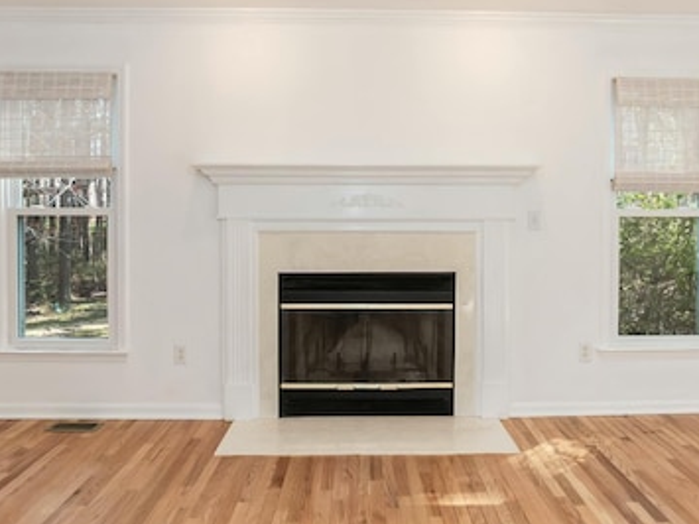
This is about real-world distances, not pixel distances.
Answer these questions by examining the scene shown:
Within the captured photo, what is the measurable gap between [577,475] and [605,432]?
68 centimetres

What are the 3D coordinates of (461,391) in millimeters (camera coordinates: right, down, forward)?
(701, 792, 3791)

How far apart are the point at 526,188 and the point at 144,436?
2.70 metres

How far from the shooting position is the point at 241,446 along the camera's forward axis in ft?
11.1

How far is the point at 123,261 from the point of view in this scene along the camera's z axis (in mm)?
3796

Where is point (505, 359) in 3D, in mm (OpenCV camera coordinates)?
(967, 596, 3759)

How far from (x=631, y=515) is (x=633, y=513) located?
0.02 meters

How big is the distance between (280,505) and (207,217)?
5.88 ft

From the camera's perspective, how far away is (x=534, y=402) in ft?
12.5

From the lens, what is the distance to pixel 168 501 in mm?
2790

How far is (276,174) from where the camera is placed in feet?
12.0

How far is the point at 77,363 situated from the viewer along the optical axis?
12.7 feet

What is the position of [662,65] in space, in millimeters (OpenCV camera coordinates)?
(1980, -1241, 3669)

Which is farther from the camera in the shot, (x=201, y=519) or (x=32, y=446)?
(x=32, y=446)

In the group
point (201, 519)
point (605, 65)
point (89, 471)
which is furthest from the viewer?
point (605, 65)

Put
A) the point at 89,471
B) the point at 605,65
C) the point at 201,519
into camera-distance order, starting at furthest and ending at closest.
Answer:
the point at 605,65 → the point at 89,471 → the point at 201,519

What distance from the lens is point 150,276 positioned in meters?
3.81

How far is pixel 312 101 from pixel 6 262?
7.06 feet

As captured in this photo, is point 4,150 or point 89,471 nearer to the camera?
point 89,471

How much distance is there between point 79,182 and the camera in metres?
3.85

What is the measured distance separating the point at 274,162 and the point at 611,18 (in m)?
2.27

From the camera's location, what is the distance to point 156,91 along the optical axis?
147 inches

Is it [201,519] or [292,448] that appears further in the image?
[292,448]
